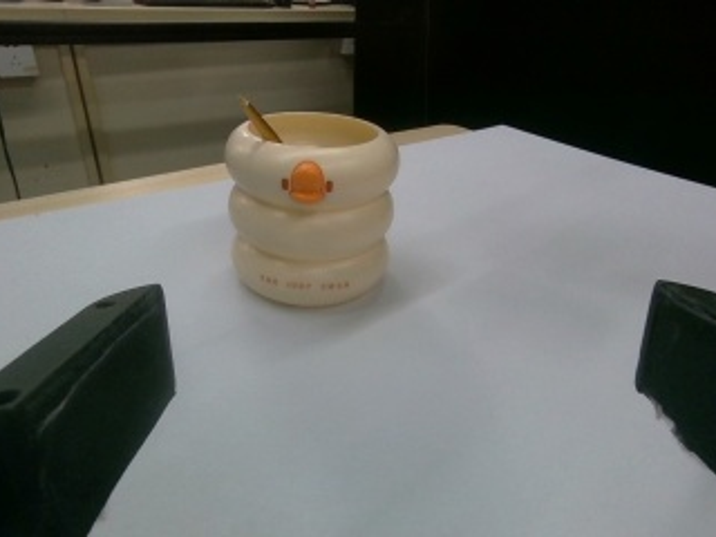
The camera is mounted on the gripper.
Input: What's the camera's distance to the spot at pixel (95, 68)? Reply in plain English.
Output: The spot at pixel (95, 68) sits 127.8 cm from the camera.
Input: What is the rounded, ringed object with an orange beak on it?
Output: It is a cream-coloured cup or pen holder with a duck face.
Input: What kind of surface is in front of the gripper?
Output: It is a plain, pale white tabletop or covering on a table.
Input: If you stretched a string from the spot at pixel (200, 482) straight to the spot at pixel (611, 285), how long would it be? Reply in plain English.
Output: Straight-line distance, the spot at pixel (200, 482) to the spot at pixel (611, 285): 29.7 cm.
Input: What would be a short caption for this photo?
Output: Cream duck-faced cup on a table
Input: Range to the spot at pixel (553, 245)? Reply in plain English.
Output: The camera is separated from the spot at pixel (553, 245) by 39.2 cm.
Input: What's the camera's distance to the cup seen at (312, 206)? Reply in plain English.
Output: The cup seen at (312, 206) has a depth from the camera of 25.7 cm.
